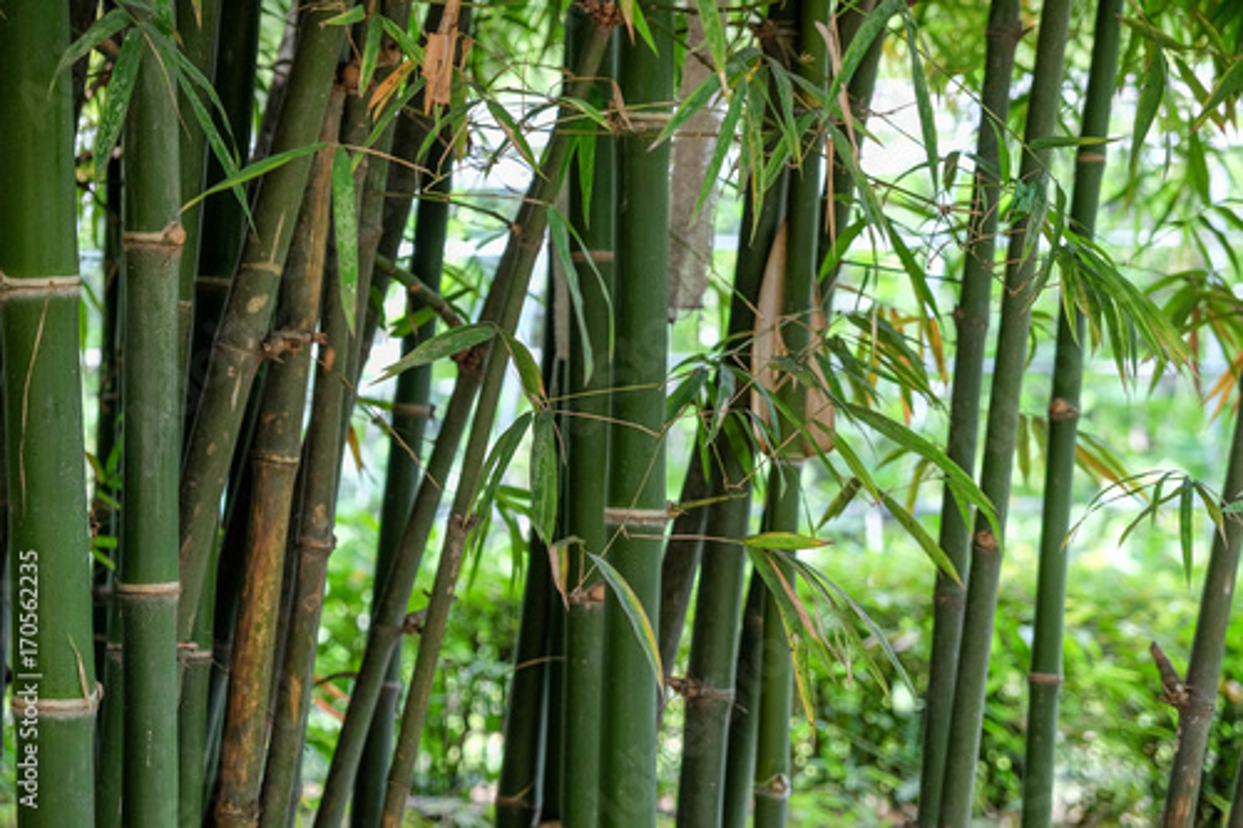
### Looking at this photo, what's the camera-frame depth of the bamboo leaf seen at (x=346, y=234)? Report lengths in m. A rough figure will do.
Depth: 2.01 m.

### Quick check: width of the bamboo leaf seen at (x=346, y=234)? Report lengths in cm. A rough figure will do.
My estimate is 2 cm.

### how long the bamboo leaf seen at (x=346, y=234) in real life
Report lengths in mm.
Estimated 180 mm.

